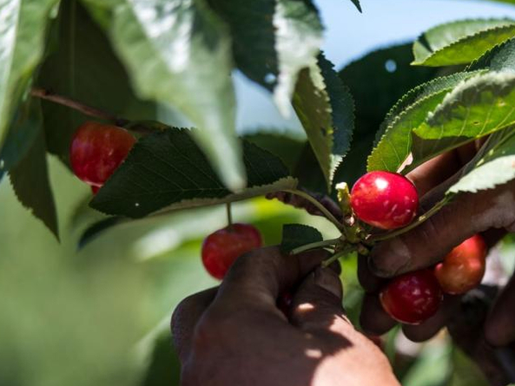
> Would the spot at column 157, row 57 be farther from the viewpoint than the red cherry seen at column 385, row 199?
No
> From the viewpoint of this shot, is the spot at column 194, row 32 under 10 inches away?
No
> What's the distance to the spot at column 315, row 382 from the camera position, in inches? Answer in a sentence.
The distance from the camera to the spot at column 315, row 382 is 15.9 inches.
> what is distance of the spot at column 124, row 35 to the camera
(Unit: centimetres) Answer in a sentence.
Measured from the camera, the spot at column 124, row 35 is 37.8 centimetres away.
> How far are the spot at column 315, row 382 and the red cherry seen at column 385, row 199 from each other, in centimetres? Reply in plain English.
Straight-line distance, the spot at column 315, row 382 to the red cherry seen at column 385, row 199: 7.5 centimetres.
